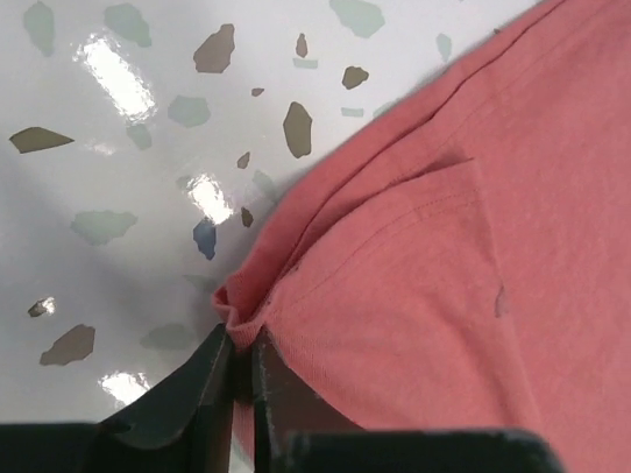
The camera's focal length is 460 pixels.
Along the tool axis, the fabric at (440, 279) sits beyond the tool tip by five centimetres.
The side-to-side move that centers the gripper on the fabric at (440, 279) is nine centimetres to the right.
